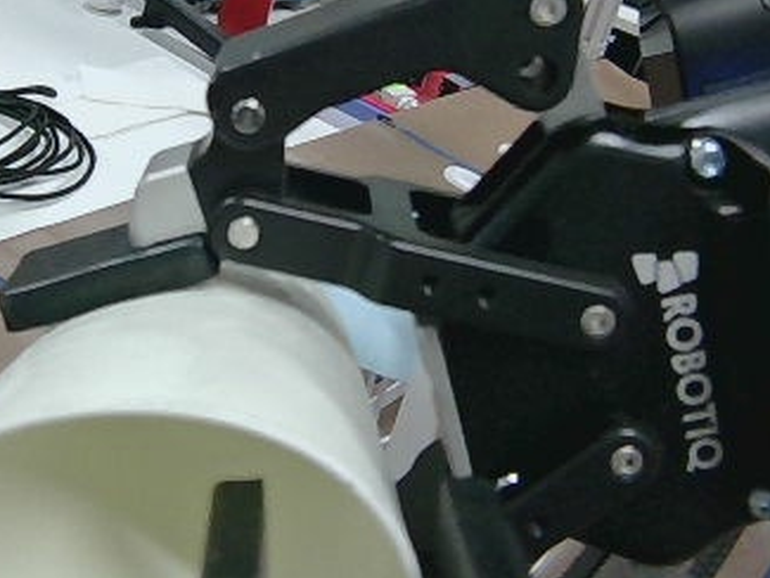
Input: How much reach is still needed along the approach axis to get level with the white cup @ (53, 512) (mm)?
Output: 13 millimetres.
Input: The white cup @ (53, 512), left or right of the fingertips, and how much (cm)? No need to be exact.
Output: Left by 5 centimetres.
